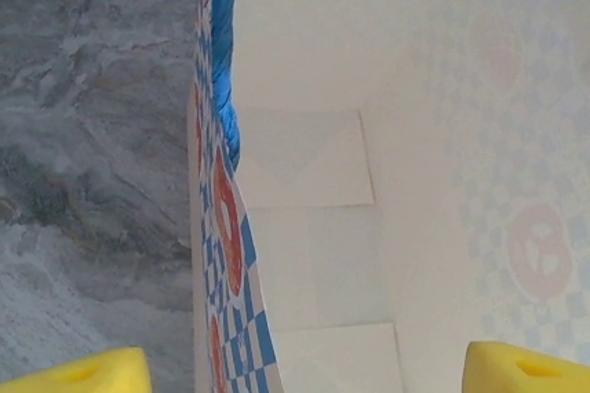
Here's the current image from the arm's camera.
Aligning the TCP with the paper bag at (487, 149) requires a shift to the right.
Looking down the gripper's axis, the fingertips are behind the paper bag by 23.6 centimetres.
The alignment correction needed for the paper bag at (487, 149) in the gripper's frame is 11.2 centimetres right and 5.9 centimetres down.
